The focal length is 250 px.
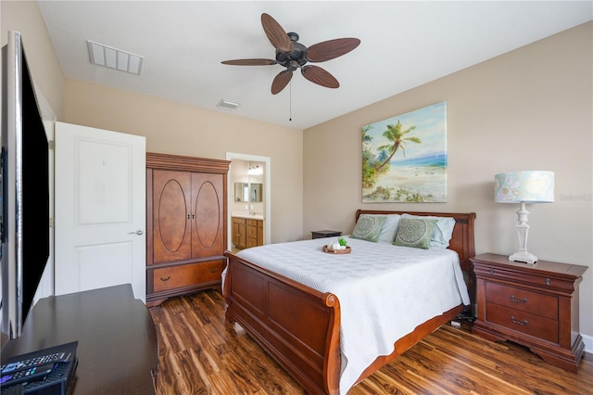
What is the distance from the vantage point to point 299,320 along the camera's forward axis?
1.77 m

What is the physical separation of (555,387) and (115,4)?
13.9 ft

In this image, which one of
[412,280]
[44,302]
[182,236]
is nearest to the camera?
[44,302]

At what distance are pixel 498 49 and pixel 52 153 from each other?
4.49 m

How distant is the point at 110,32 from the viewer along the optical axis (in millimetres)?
2281

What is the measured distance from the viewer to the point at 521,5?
201 cm

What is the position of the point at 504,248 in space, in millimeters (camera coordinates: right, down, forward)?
(2142, 520, 2613)

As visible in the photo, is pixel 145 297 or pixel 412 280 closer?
pixel 412 280

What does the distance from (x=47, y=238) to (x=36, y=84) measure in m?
1.45

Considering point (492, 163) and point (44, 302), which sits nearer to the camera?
point (44, 302)

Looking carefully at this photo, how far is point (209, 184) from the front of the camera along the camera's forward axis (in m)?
3.52

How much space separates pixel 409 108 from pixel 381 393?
10.5 feet

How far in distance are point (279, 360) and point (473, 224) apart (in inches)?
97.0

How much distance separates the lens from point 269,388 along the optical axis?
172cm

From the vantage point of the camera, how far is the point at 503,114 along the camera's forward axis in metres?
2.65

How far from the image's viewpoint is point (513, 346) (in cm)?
223

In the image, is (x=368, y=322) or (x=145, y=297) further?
(x=145, y=297)

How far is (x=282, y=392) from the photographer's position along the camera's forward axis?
1690 millimetres

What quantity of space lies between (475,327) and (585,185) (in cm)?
157

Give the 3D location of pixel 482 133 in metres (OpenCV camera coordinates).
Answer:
(2.05, -0.70, 2.80)

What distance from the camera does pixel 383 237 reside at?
3301 mm

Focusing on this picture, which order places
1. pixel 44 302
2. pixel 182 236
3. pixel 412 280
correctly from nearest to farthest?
pixel 44 302 → pixel 412 280 → pixel 182 236

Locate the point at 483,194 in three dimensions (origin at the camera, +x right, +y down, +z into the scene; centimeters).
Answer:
(204, -4, 278)
